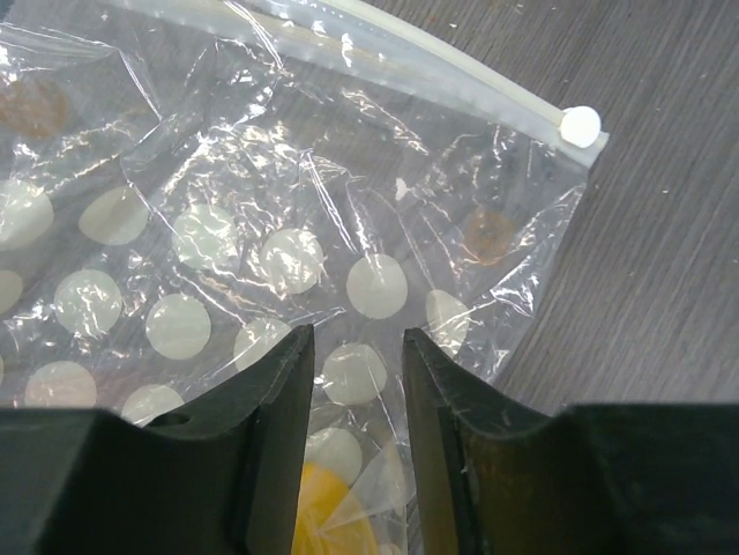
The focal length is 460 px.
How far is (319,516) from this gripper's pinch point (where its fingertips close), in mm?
65

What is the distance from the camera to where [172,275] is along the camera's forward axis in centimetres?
20.3

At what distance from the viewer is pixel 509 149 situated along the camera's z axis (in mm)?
216

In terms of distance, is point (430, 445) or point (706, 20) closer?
point (430, 445)

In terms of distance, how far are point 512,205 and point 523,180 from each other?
13 millimetres

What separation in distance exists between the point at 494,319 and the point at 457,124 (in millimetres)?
94

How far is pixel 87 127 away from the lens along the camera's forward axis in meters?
0.202

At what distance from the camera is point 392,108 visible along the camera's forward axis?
0.695 ft

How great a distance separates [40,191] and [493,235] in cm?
19.3

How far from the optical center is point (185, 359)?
0.203 meters

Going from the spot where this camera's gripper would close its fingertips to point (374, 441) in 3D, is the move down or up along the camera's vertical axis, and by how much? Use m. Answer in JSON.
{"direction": "down", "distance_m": 0.057}

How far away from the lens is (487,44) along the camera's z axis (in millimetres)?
216

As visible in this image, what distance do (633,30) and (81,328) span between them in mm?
297

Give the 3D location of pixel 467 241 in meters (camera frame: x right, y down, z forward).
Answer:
(0.047, -0.018, 0.214)

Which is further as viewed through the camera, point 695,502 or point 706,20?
point 706,20

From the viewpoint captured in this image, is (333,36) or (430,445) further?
(333,36)

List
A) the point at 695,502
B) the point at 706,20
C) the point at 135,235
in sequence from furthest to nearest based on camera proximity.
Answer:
the point at 706,20
the point at 135,235
the point at 695,502

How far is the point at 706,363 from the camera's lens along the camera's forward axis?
0.726ft

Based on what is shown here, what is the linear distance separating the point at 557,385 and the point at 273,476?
0.171 metres

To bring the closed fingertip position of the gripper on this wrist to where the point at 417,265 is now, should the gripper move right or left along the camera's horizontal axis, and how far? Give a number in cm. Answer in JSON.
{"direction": "right", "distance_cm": 2.5}

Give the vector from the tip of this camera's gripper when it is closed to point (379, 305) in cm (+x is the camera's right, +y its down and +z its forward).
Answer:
(0.7, -0.6, 6.0)

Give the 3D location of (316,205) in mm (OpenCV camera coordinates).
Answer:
(-24, -34, 209)

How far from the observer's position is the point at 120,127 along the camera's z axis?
203 millimetres

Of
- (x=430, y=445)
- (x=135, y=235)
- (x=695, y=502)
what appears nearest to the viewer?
(x=695, y=502)

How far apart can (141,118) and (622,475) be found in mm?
228

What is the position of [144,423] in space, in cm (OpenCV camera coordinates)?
(-10.1, 6.5, 20.0)

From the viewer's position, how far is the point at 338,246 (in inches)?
8.23
